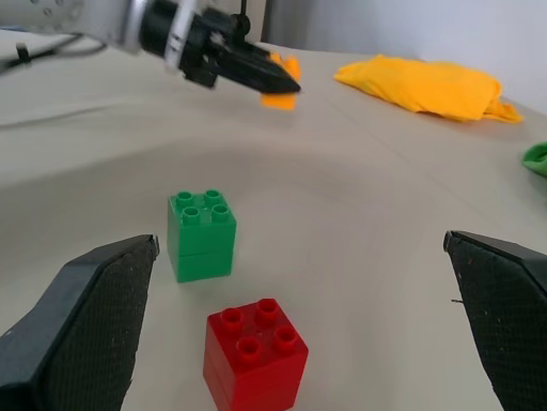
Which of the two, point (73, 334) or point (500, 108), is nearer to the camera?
point (73, 334)

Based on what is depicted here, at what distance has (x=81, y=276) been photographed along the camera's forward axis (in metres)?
0.073

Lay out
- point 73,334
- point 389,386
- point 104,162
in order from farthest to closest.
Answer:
point 104,162
point 389,386
point 73,334

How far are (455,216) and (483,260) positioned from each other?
0.945 ft

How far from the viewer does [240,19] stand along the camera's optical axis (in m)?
0.358

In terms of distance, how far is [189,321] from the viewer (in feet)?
0.712

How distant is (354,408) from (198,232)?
0.116 m

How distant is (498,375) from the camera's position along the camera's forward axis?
7.9 cm

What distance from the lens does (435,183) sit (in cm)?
40.0

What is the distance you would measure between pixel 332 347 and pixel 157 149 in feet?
0.763

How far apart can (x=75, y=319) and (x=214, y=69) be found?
31.9cm

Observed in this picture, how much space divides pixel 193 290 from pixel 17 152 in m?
0.201

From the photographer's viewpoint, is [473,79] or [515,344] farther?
[473,79]

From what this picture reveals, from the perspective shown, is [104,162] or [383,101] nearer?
[104,162]

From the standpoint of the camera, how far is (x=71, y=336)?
62 millimetres

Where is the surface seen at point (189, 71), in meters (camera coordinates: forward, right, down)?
(0.356, -0.070, -0.113)

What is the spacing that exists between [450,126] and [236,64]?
34.2 centimetres

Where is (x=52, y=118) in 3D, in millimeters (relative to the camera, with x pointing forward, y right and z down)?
(389, -201, -80)

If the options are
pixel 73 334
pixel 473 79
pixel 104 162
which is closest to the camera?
pixel 73 334

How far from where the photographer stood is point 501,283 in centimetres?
7.8

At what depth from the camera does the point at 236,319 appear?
174mm

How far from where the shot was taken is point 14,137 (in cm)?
35.0

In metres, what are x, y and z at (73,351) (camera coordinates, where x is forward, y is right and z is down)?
(0.062, -0.030, 0.022)
